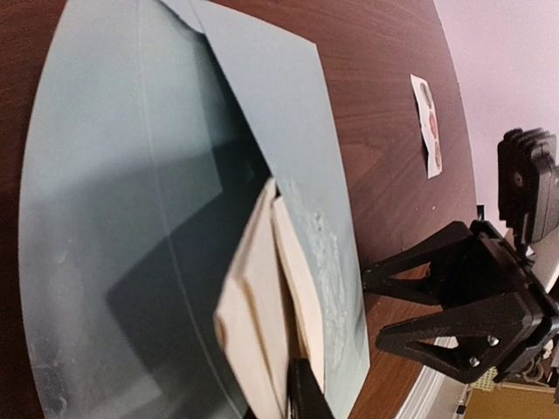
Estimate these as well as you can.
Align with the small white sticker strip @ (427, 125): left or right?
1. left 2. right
2. right
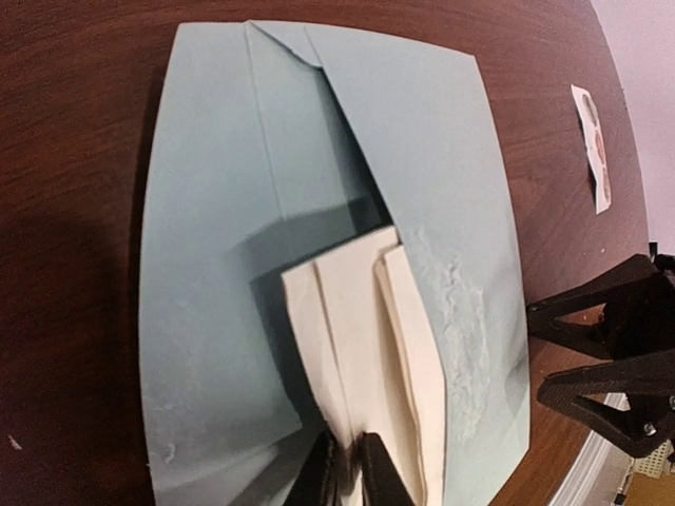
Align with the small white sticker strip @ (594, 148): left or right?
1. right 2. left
1. right
